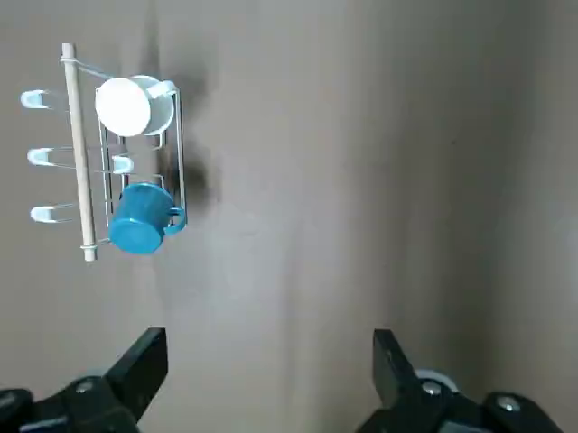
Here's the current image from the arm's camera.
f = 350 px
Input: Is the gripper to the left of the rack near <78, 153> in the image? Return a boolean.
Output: false
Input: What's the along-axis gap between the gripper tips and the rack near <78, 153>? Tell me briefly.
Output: 9.7 in ahead.
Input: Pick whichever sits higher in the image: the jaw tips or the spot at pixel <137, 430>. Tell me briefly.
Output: In the image, the jaw tips appear higher than the spot at pixel <137, 430>.
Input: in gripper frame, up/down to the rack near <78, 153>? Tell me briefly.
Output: 3.8 in up.
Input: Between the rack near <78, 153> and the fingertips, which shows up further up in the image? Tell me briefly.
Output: The rack near <78, 153> is further up in the image.
